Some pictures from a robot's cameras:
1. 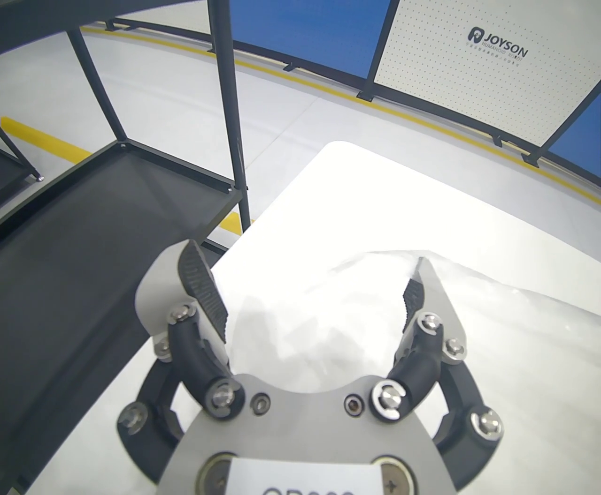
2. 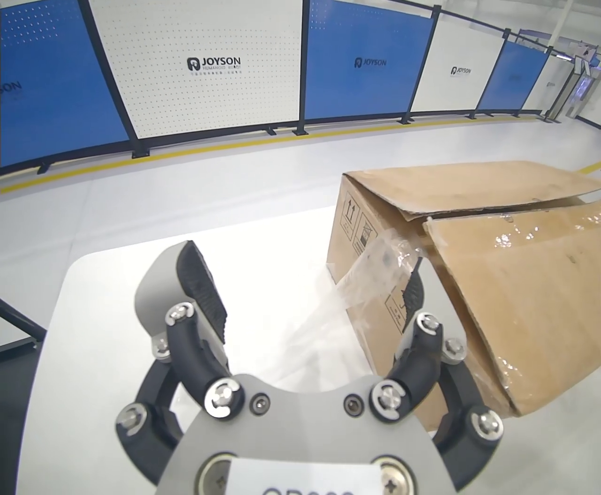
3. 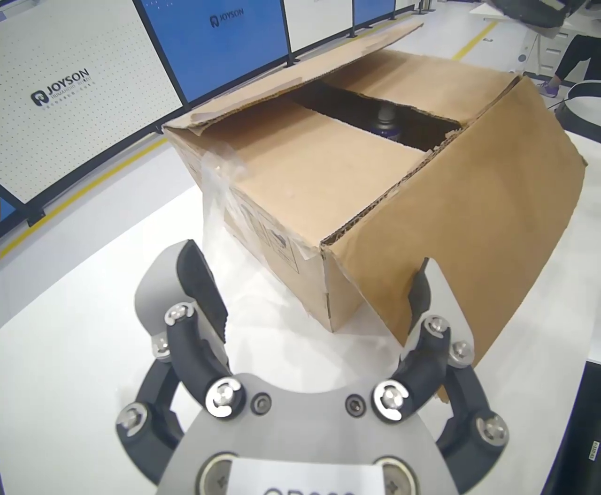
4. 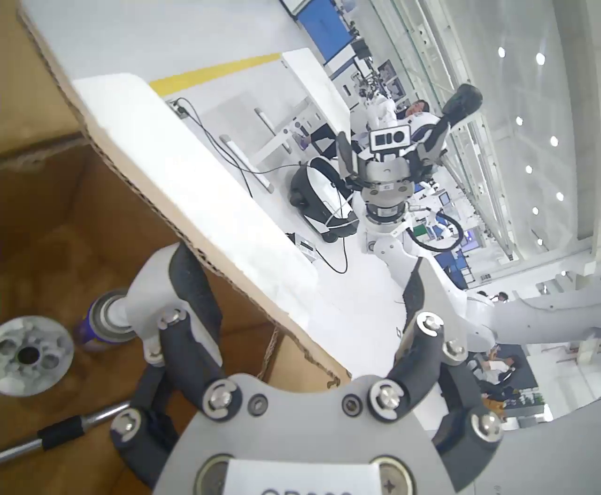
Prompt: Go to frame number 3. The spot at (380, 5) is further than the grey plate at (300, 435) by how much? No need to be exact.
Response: ~3.3 m

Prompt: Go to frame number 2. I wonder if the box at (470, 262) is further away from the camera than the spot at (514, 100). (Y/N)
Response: N

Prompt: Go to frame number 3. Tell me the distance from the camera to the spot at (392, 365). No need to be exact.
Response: ~0.2 m

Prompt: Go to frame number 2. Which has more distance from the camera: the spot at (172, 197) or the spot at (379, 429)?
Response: The spot at (172, 197)

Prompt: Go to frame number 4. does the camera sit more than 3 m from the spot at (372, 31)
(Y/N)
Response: Y

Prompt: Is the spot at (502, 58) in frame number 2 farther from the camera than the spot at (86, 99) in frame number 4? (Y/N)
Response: Y

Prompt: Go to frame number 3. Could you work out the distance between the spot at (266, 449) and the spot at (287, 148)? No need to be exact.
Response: ~0.2 m

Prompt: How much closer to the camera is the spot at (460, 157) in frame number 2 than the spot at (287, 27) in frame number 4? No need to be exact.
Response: 2.1 m

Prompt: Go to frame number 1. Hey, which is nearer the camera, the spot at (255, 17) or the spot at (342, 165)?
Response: The spot at (342, 165)

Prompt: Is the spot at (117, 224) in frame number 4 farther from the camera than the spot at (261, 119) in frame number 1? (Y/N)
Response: N

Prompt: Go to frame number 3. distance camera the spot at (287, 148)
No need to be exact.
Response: ~0.2 m

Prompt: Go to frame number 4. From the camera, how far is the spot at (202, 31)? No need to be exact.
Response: ~1.8 m

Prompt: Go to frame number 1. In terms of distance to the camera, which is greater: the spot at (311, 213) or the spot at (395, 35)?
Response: The spot at (395, 35)

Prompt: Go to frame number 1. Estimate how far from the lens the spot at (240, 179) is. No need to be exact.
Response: ~0.5 m

